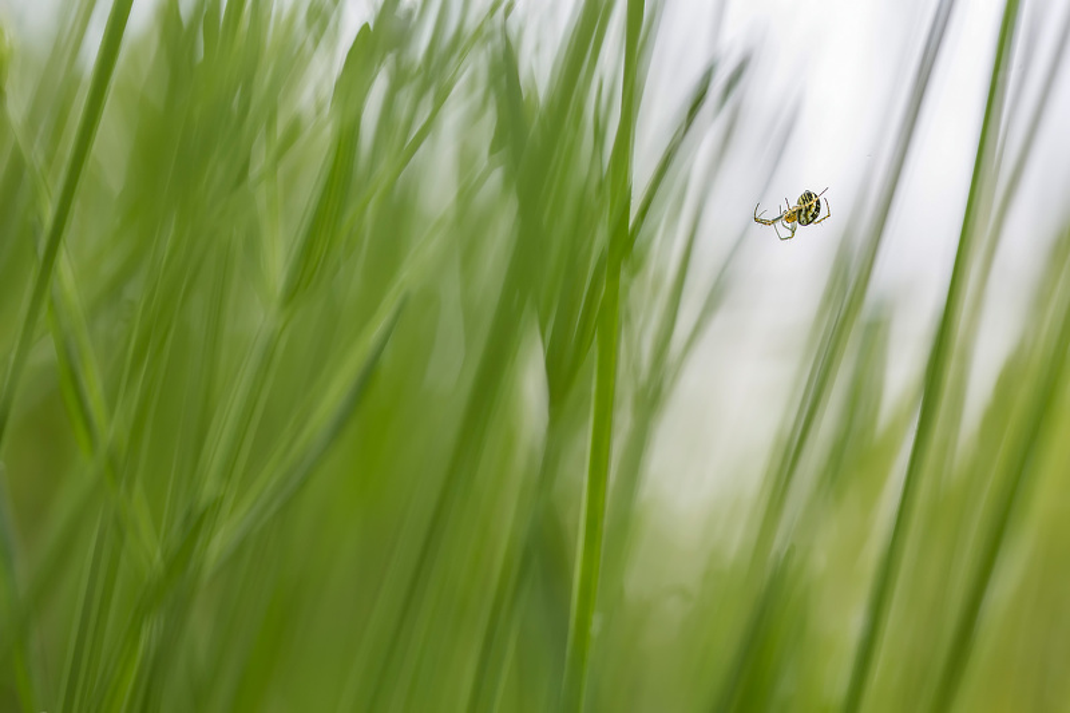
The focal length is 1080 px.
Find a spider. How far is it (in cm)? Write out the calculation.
Pixel: (797, 213)
Edges: (755, 221), (827, 204)
Apparent size = √((827 - 755)² + (221 - 204)²) = 74 px
Real size ≈ 1.0 cm
Distance = focal length × real size / apparent size = 1080 × 1.0 / 74 = 14.6 cm
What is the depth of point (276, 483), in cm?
6.5
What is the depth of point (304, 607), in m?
0.075
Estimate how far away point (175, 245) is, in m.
0.067
